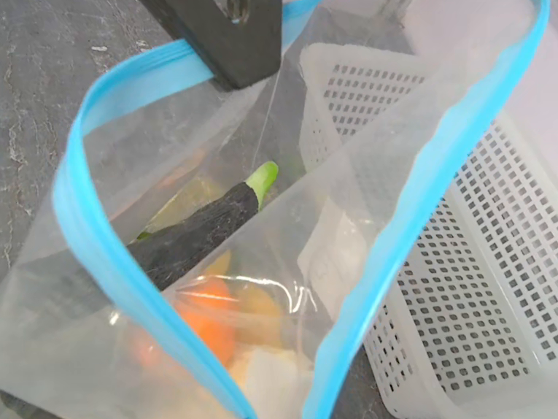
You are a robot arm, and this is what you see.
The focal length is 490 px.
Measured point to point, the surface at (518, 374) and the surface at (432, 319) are 99 mm apart.
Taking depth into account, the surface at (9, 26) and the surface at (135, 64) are 451 mm apart.
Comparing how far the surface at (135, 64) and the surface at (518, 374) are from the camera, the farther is the surface at (518, 374).
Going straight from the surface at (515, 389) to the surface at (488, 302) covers 83 mm.
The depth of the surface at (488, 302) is 511 mm.
